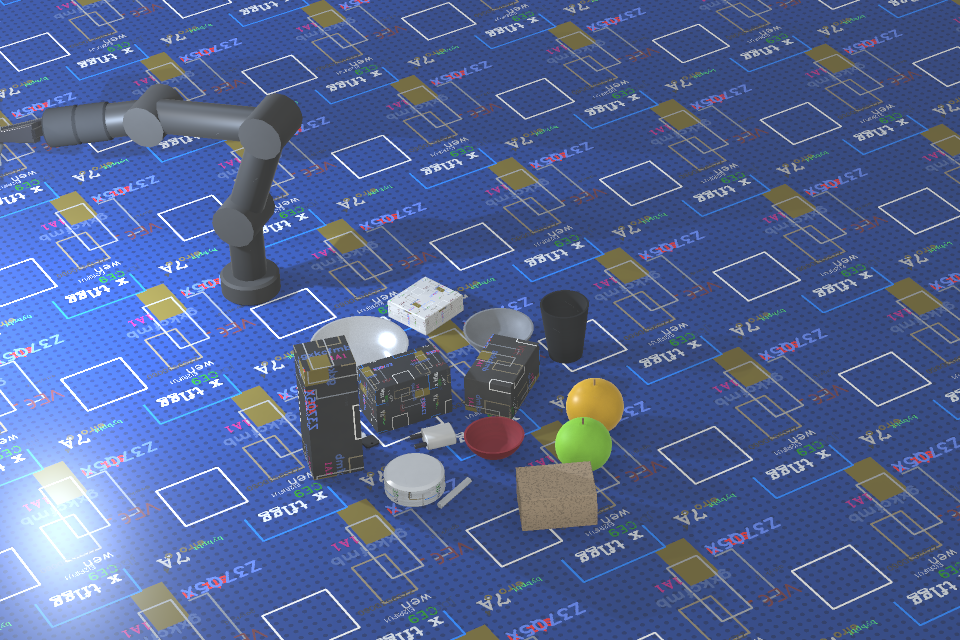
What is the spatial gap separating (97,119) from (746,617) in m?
1.320

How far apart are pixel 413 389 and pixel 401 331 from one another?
0.591 feet

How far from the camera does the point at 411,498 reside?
410.8 centimetres

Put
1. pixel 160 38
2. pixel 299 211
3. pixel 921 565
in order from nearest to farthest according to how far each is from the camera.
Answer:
pixel 921 565 < pixel 299 211 < pixel 160 38

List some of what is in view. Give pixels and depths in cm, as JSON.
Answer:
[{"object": "box", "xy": [502, 376], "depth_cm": 426.3}]

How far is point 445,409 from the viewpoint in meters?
4.288

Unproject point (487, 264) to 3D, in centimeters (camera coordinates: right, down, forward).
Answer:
(1.2, -8.6, 459.9)

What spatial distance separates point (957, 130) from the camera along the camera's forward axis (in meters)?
4.862

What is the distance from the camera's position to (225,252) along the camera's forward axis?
465.3 centimetres

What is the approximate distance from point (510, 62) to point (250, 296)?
81.1 centimetres

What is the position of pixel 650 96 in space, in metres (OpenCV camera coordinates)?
(0.286, -0.375, 4.985)

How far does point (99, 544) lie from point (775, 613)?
93.2 cm

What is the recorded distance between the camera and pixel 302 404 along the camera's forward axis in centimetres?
414.4

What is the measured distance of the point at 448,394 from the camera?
4275mm

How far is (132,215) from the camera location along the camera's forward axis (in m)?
4.750

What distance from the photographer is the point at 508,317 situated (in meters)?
4.452

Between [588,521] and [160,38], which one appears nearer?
[588,521]

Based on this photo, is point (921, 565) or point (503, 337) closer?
point (921, 565)
